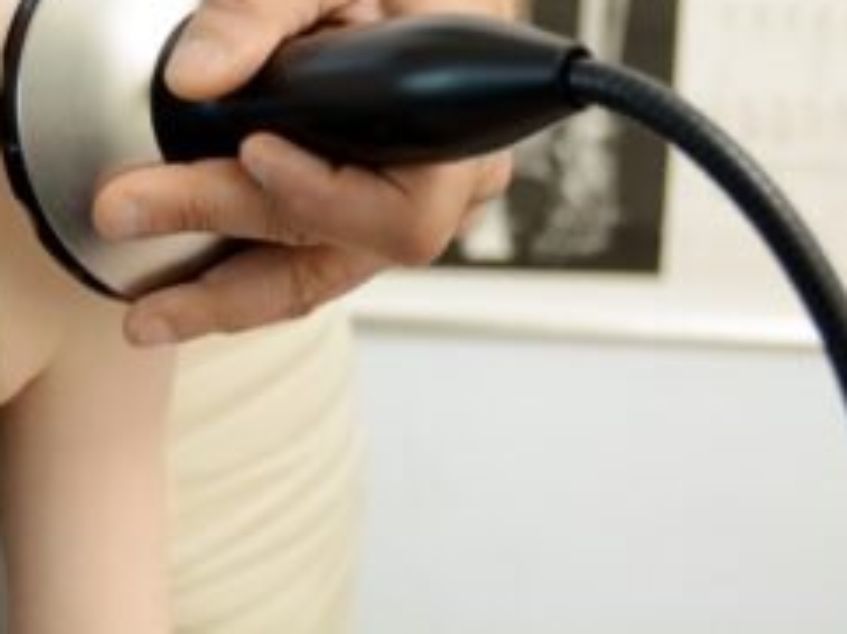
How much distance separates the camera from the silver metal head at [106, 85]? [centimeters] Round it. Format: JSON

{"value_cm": 120}

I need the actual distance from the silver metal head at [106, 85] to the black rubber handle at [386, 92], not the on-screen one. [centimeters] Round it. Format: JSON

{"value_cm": 16}

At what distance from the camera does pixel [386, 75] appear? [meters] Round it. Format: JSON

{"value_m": 1.08}

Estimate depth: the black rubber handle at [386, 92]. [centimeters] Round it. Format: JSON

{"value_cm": 108}

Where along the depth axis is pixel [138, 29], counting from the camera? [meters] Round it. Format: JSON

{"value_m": 1.20}

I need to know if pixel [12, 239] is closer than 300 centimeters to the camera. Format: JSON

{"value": true}

